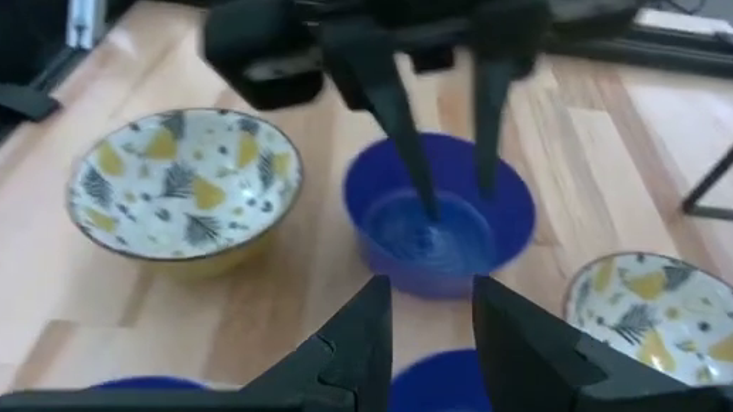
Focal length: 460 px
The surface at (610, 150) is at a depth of 40.2 cm.
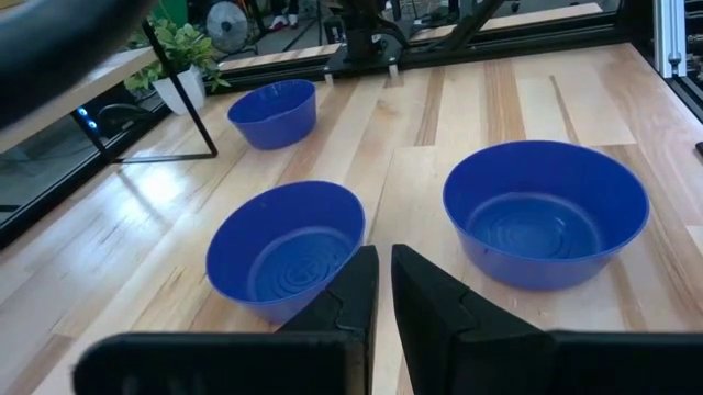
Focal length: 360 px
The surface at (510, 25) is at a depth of 55.5 cm.
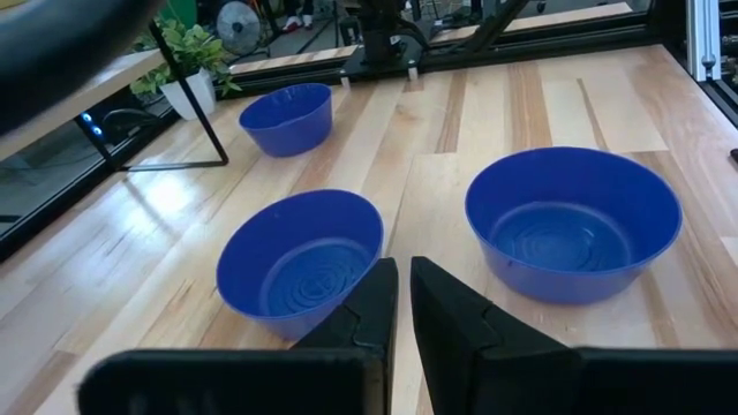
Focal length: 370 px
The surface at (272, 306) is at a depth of 29.1 cm.
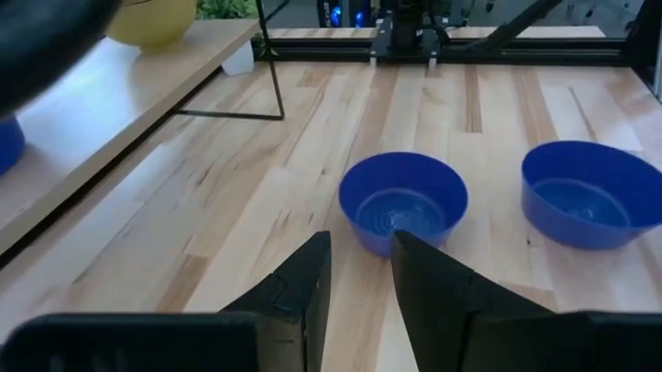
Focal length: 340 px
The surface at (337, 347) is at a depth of 27.1 cm.
